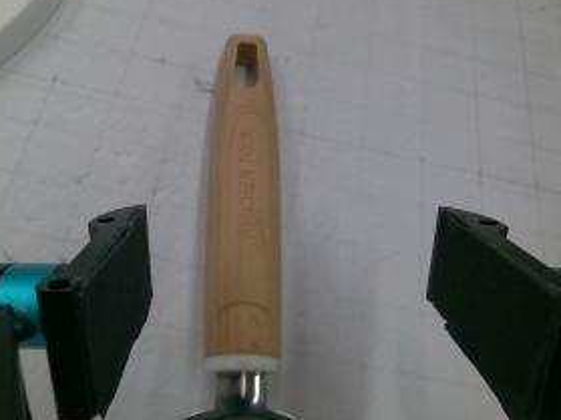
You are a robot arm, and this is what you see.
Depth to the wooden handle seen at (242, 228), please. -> ~12.8 cm.
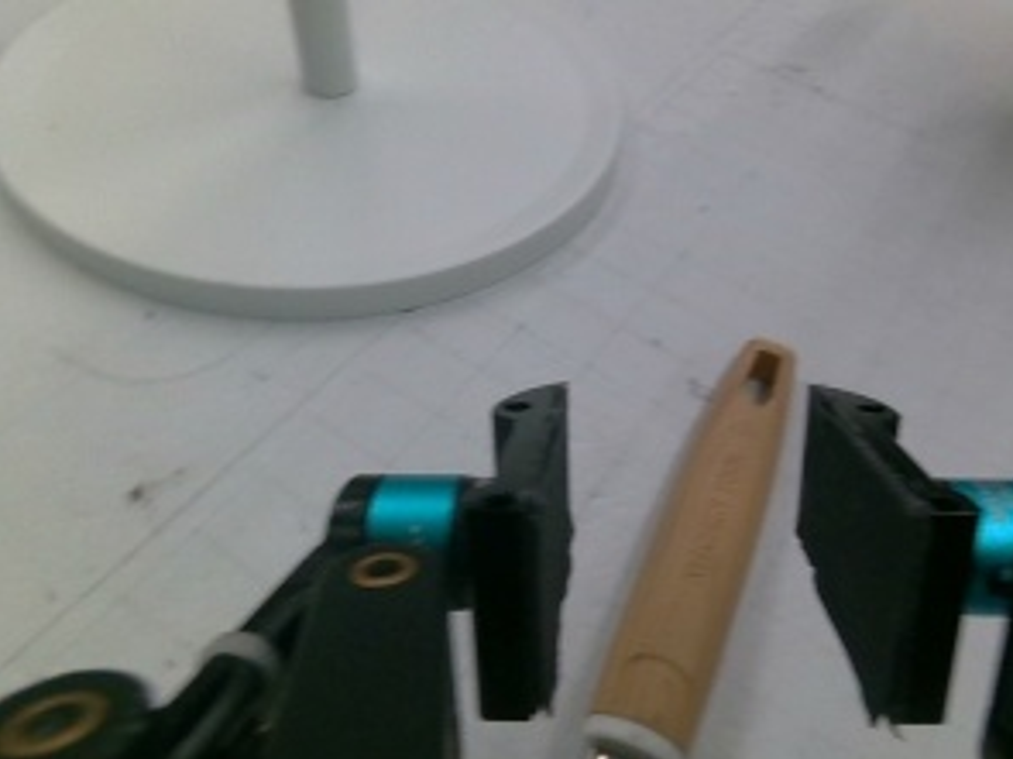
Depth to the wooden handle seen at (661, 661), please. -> ~14.8 cm.
